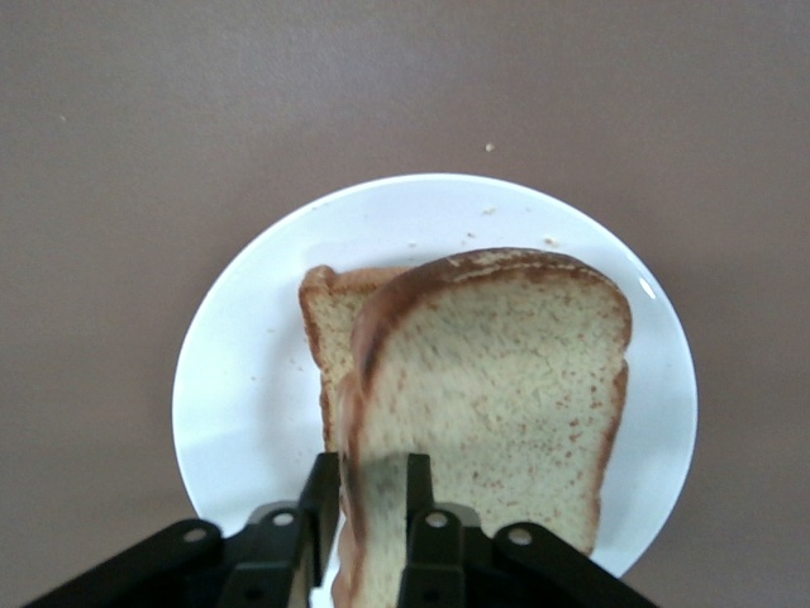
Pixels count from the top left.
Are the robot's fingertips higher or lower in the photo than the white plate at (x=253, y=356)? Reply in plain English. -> The robot's fingertips are lower in the photo.
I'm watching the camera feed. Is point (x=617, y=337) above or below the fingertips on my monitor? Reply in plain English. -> Point (x=617, y=337) appears above the fingertips in the frame.
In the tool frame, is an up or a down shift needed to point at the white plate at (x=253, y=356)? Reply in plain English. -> To aim directly at the white plate at (x=253, y=356), the end effector must shift, in its own frame, up.
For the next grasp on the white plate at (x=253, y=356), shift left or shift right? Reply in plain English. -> To reach the white plate at (x=253, y=356), the hand has to go left.
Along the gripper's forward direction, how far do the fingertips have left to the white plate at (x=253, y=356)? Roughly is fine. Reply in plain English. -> Along where the gripper points, the separation between its tips and the white plate at (x=253, y=356) is 4 centimeters.
